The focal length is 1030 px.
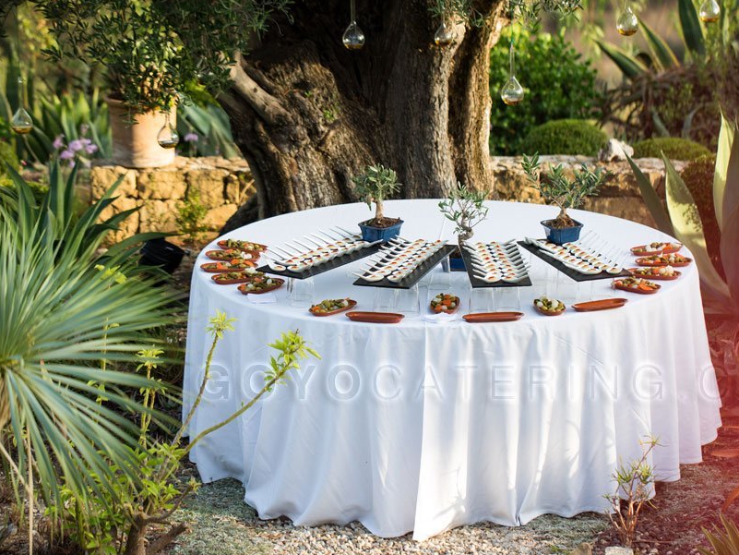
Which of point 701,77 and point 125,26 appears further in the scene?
point 701,77

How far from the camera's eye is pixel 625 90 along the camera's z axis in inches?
474

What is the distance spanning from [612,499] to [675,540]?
0.92 feet

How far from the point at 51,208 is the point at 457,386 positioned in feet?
8.41

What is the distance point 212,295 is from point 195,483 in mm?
916

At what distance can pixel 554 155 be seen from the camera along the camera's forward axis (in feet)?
30.8

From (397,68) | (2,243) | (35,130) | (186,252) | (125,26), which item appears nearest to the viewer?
(2,243)

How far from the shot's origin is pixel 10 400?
9.67 ft

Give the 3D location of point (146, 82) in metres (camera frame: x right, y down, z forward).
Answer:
(-1.15, -1.01, 5.39)

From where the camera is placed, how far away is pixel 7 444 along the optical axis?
15.1 feet

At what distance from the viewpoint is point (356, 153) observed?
692cm

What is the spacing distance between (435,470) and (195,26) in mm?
2498

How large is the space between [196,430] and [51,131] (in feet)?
22.1

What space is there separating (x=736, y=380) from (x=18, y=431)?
376 cm

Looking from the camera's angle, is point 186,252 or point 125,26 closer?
point 125,26

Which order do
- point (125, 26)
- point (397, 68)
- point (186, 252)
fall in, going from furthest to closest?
point (186, 252), point (397, 68), point (125, 26)

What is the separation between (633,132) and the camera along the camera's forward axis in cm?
1212

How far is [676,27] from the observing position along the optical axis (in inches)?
615

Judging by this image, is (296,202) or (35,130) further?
(35,130)

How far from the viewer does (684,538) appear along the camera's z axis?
156 inches

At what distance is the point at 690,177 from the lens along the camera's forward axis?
6.99 meters

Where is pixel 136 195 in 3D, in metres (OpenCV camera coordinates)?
(-1.98, -0.70, 8.85)

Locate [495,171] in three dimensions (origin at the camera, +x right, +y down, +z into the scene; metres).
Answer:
(1.00, -0.84, 8.15)
